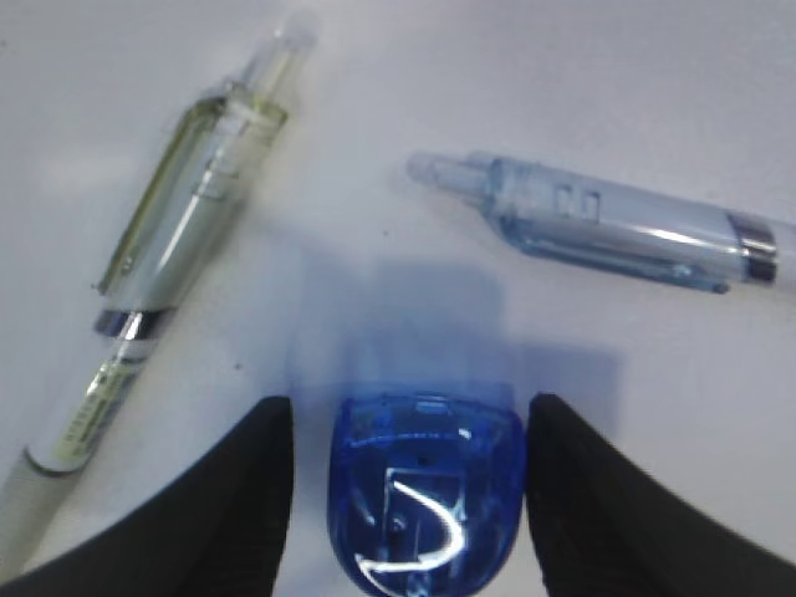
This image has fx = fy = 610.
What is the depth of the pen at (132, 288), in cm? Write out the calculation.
Physical size ≈ 1.4 cm
Edges: (104, 273), (173, 311)
Size in pixels = √((173 - 104)² + (311 - 273)²) = 79 px
Depth = focal length · physical size / size in pixels = 610 · 1.4 / 79 = 10.8 cm
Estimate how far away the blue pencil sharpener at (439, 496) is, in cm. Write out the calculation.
Physical size ≈ 3.6 cm
Edges: (330, 491), (521, 501)
Size in pixels = √((521 - 330)² + (501 - 491)²) = 191 px
Depth = focal length · physical size / size in pixels = 610 · 3.6 / 191 = 11.5 cm
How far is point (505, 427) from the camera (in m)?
0.12
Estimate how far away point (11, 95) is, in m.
0.11
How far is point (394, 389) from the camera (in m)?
0.12
